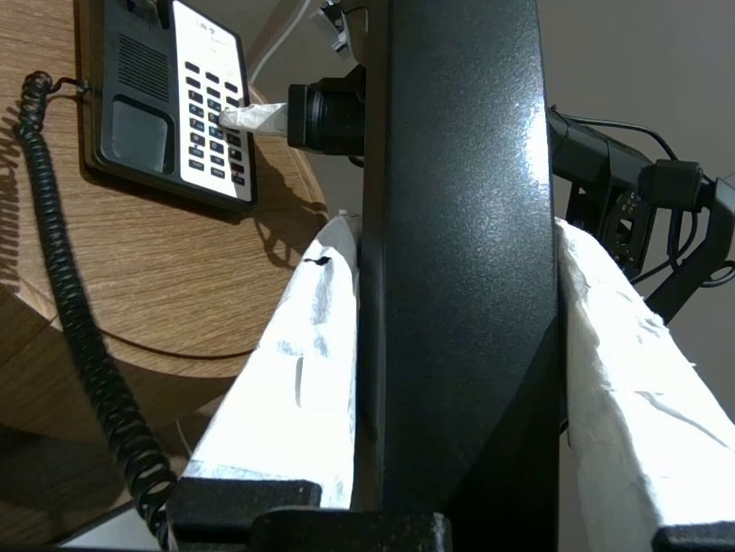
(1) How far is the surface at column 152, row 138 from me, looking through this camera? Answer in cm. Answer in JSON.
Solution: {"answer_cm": 49.0}
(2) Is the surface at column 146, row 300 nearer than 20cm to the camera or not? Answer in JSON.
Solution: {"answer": false}
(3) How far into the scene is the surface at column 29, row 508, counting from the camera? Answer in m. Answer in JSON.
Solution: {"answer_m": 0.891}
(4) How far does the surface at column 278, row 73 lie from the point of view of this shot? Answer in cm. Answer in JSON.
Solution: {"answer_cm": 100.4}
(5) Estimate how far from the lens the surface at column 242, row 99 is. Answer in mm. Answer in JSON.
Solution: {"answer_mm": 588}
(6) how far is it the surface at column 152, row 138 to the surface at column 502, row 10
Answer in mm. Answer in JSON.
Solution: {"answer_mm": 431}
